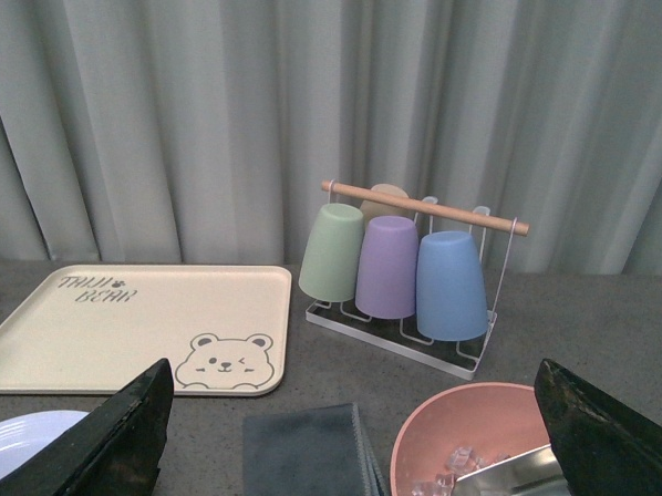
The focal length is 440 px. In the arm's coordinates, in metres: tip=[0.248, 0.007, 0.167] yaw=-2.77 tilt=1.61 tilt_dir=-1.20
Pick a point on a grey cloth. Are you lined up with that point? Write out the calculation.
Grey cloth: at (312, 464)
Going straight down, the gripper lands: below the image
Error right in the image ~ -0.011 m
Error up in the image ~ 0.200 m
Image right, in the arm's axes = (cos(yaw), sin(yaw)) = (cos(-2.77), sin(-2.77)) = (-0.932, -0.363)
Image up, in the arm's axes = (-sin(yaw), cos(yaw)) = (0.363, -0.932)
Move = error right * image right + error up * image up = -0.011 * (-0.932, -0.363) + 0.200 * (0.363, -0.932) = (0.083, -0.182) m
New position = tip + move = (0.248, 0.007) + (0.083, -0.182) = (0.331, -0.175) m
Distance to move = sqrt(0.083**2 + (-0.182)**2) = 0.200 m
Lined up (within 0.02 m)? 0.200 >= 0.02, so no
